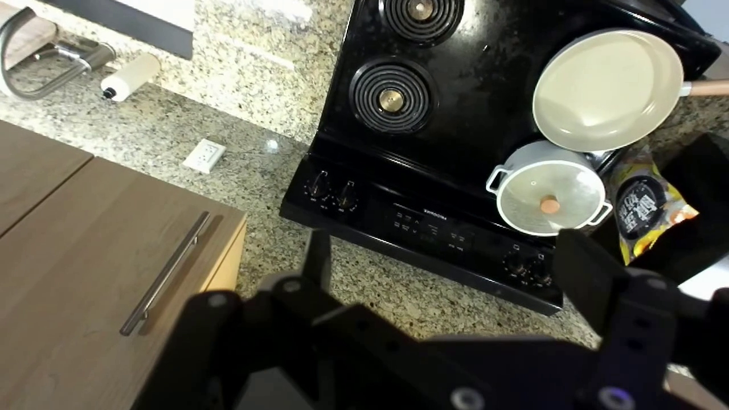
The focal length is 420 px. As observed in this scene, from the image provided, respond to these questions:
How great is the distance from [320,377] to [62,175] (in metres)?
0.710

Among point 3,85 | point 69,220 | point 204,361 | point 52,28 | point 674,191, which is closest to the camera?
point 204,361

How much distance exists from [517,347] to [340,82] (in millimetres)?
1046

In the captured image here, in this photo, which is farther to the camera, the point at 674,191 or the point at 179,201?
the point at 674,191

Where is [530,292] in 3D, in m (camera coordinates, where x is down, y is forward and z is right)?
(0.226, 1.087, 0.425)

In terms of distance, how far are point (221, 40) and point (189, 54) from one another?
11.8cm

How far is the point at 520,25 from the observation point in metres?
0.903

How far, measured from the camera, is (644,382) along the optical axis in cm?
7.3

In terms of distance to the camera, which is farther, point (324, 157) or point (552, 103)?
point (324, 157)

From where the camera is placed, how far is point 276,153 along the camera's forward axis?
1230mm

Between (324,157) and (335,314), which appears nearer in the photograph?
(335,314)

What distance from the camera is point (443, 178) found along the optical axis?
1.197 m

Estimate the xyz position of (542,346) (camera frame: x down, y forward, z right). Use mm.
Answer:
(32, 95, 40)

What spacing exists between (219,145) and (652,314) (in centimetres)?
121.2

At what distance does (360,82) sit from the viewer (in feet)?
3.474

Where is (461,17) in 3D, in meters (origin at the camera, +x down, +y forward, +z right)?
(-0.410, 0.909, 0.204)

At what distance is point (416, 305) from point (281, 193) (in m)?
0.468

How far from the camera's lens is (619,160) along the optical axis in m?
1.077

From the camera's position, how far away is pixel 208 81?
119.6cm

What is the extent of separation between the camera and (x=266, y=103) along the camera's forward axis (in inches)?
47.64

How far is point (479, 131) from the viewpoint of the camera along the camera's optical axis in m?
1.090

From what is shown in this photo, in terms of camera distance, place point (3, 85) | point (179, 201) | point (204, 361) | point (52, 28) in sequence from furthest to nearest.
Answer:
point (52, 28) → point (3, 85) → point (179, 201) → point (204, 361)

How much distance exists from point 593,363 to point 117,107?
134.8 centimetres
